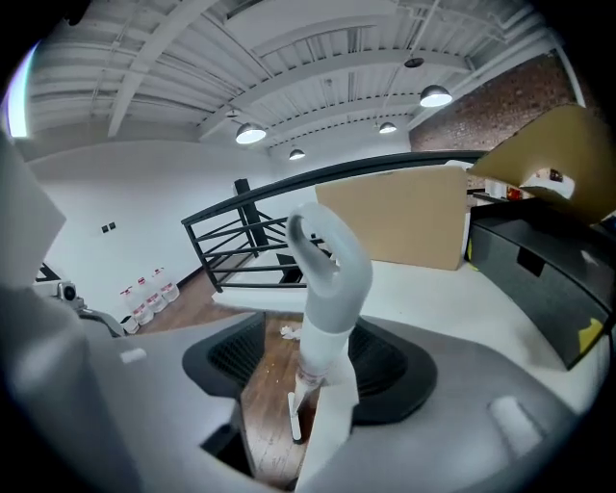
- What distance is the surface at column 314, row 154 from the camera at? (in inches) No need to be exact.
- 212 inches.
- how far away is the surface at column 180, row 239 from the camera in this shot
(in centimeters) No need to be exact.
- 220 centimeters.
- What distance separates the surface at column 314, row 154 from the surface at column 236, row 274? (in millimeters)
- 5517 millimeters.
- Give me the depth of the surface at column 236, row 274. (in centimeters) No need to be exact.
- 180 centimeters.
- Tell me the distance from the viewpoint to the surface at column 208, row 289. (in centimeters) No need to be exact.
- 187 centimeters.
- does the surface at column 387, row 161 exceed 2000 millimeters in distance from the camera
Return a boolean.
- False
